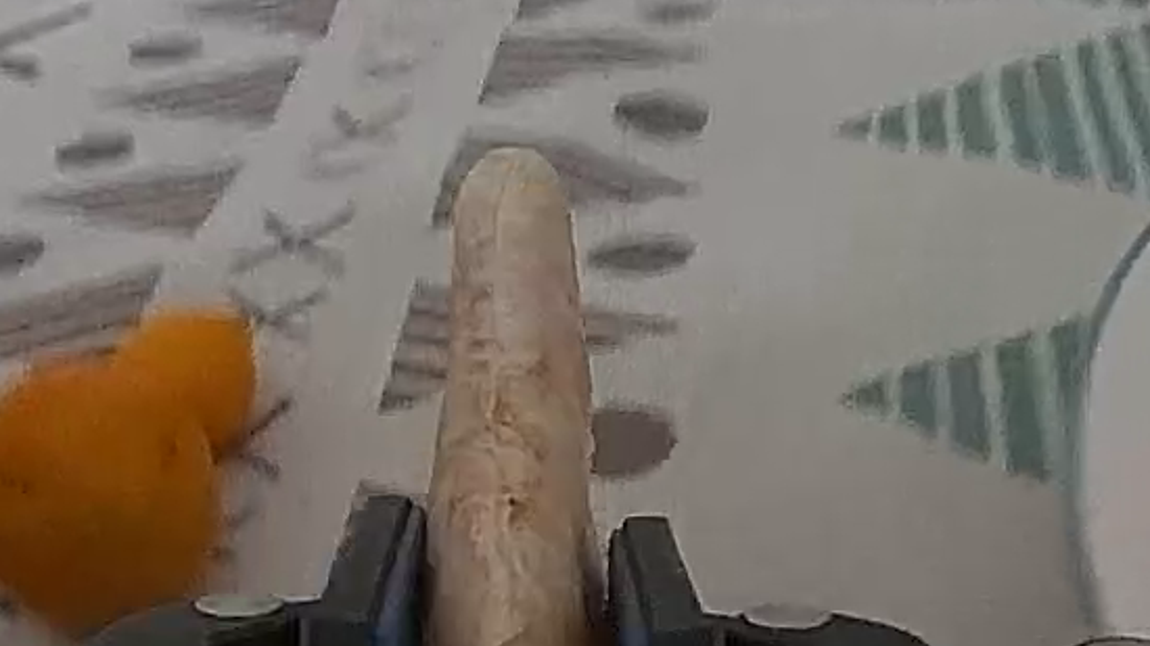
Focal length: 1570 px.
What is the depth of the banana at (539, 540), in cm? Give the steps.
Physical size ≈ 1.4 cm
Opposite edges: (426, 532), (602, 545)
Apparent size = √((602 − 426)² + (545 − 532)²) = 176 px
Distance = focal length × physical size ÷ apparent size = 1570 × 1.4 ÷ 176 = 12.5 cm
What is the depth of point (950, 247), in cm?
26.6
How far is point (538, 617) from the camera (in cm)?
11.3
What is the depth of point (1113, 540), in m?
0.16
